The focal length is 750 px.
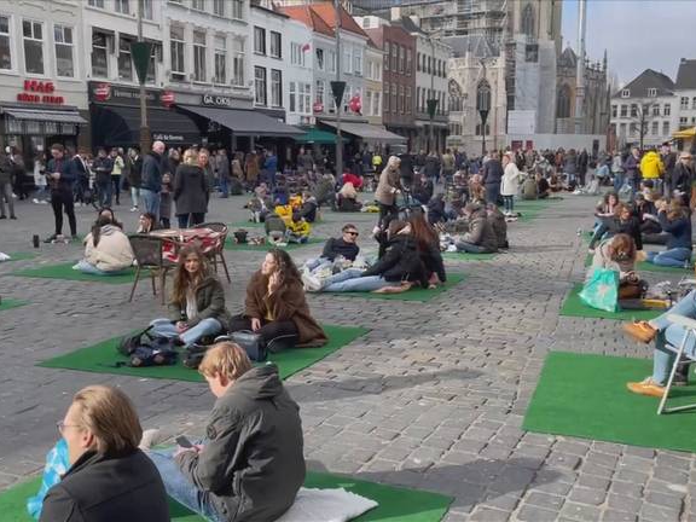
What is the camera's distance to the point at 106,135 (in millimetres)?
28645

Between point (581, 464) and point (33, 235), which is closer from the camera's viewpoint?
point (581, 464)

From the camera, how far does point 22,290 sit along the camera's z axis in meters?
10.1

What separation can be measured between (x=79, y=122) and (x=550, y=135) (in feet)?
179

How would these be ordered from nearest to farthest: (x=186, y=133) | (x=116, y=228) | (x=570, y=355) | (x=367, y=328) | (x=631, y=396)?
(x=631, y=396) < (x=570, y=355) < (x=367, y=328) < (x=116, y=228) < (x=186, y=133)

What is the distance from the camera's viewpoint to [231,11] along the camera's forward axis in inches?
1470

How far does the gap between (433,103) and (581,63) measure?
756cm

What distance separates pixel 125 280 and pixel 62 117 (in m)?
18.3

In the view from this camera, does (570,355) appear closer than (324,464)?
No

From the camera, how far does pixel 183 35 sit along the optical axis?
1346 inches

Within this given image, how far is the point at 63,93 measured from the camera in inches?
1092

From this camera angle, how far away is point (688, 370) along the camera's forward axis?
5.97m

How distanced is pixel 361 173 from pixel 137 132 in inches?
453

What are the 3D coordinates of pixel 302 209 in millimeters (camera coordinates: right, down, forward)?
(-951, -1083, 15856)

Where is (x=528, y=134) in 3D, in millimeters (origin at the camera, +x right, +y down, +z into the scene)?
(17647, -12331, 72399)

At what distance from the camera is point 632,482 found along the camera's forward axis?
4.18 m

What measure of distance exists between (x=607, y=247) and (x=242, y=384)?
6.18 metres

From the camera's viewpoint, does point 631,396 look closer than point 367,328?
Yes

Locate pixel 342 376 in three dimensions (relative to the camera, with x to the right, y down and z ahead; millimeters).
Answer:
(-44, 964, 6258)

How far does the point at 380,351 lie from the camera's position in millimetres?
7013

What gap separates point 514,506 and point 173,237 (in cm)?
695

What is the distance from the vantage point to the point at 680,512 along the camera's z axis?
12.6 feet

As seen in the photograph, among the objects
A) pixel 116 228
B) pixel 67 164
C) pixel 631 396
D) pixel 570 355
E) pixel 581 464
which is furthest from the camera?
pixel 67 164
